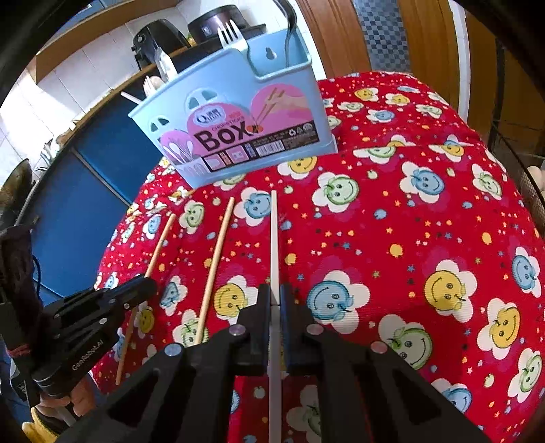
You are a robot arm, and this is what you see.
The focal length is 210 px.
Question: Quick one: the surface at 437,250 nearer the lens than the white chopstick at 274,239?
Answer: yes

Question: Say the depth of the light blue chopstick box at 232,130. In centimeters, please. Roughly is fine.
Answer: The light blue chopstick box at 232,130 has a depth from the camera of 17 centimetres.

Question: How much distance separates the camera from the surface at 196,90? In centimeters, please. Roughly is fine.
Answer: The distance between the camera and the surface at 196,90 comes out to 14 centimetres.

